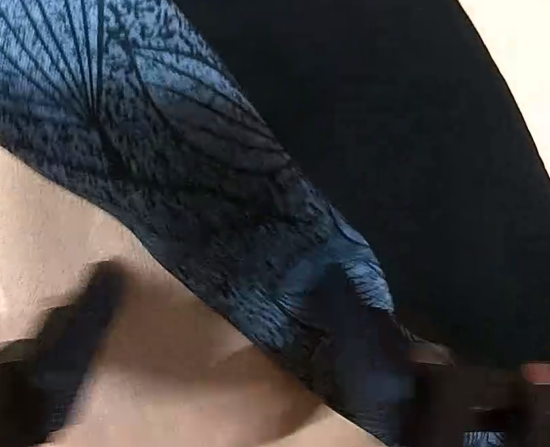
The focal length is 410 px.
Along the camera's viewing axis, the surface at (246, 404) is 15.9 centimetres out.
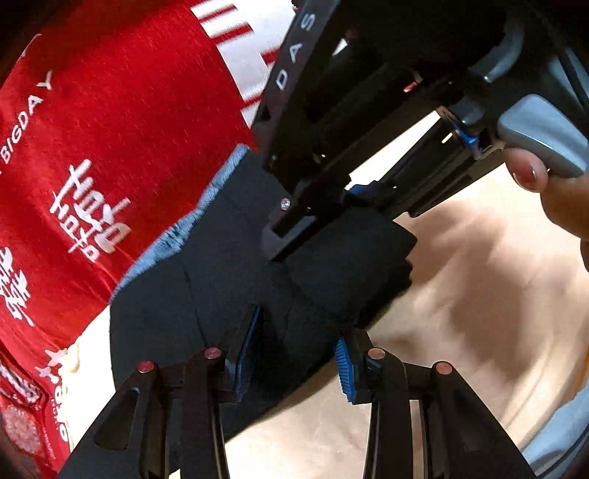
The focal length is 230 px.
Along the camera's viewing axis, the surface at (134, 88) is 16.2 centimetres out.
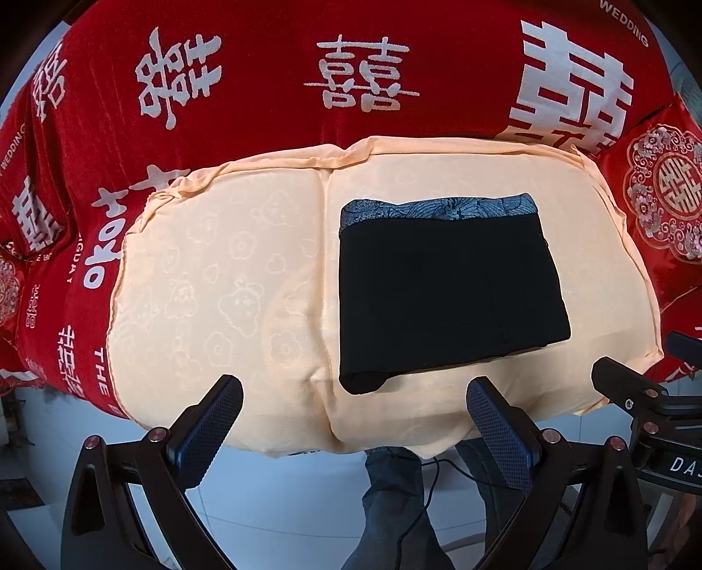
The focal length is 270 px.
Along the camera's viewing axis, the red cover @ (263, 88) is 32.5 centimetres out.
